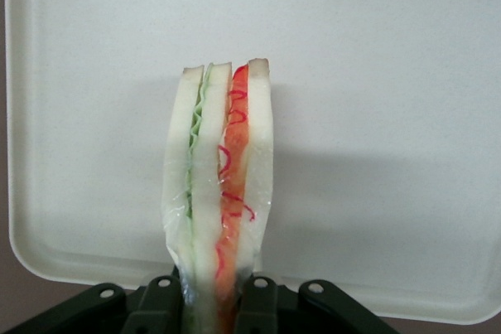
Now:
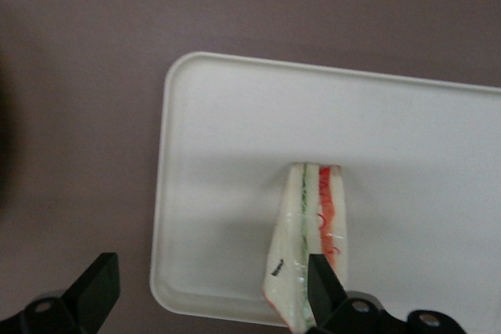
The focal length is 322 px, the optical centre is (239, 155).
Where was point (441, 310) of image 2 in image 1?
[414, 273]
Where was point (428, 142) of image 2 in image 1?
[401, 31]
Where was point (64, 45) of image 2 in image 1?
out of view
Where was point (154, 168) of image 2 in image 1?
[6, 70]
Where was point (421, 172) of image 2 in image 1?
[391, 77]
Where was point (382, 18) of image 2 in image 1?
out of view
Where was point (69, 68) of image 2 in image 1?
out of view
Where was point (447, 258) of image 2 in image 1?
[424, 201]
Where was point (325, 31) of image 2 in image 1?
out of view
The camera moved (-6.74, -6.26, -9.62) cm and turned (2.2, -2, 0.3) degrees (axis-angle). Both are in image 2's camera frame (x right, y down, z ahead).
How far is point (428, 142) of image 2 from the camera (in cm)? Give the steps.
Same point in image 1: (401, 31)
Lens distortion: small
Without the rotation = (401, 31) rotated by (-2.2, 2, -0.3) degrees = (412, 42)
Disparity in y = 42 − 142 = -100 px
Pixels from centre = 42 − 155 = -113 px
Depth = (focal length × move down − pixels from centre × move ahead) ÷ disparity = (322 × (-6.26) − (-113) × (-9.62)) ÷ (-100) = (-2015.72 − 1087.06) ÷ (-100) = -3102.78 ÷ (-100) = 31.0 cm
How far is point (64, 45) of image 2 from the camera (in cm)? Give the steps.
Same point in image 1: out of view, so can't triangulate
Depth by eye ≈ 30.6 cm
